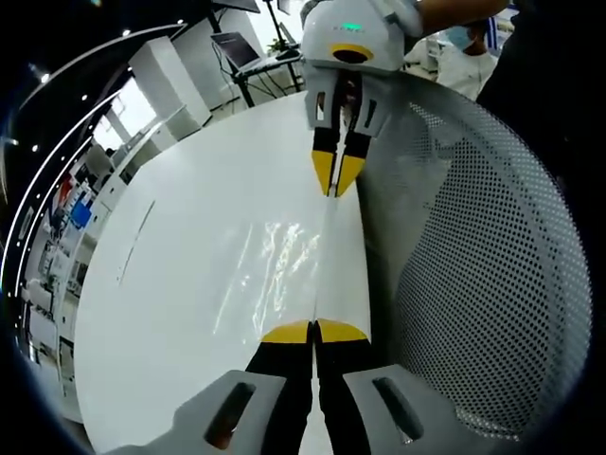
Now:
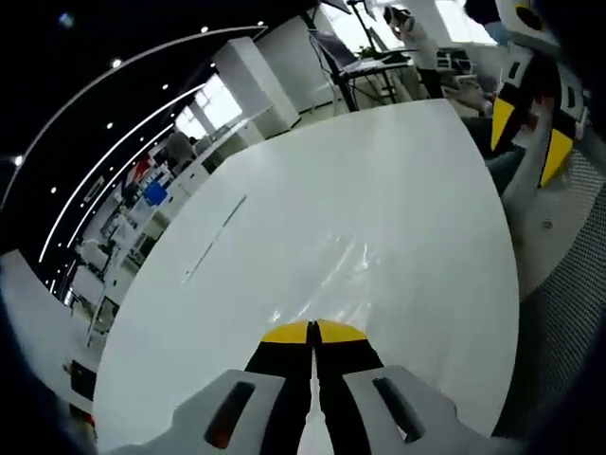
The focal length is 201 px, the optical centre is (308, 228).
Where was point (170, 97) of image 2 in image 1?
[89, 108]
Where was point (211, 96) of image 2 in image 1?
[127, 102]
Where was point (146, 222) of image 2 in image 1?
[76, 248]
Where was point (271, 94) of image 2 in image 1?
[183, 94]
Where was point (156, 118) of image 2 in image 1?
[75, 133]
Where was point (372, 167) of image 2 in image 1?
[249, 158]
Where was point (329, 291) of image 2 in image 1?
[211, 261]
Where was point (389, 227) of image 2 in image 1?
[253, 204]
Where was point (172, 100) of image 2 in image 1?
[90, 110]
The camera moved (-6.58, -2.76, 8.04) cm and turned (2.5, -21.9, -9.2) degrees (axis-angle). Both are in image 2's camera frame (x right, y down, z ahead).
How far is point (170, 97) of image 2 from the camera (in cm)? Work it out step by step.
In image 1: (89, 108)
Lens distortion: too large to triangulate
Depth ≈ 364.9 cm
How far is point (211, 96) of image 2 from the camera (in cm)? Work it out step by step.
In image 1: (127, 102)
Lens distortion: too large to triangulate
Depth ≈ 422.6 cm
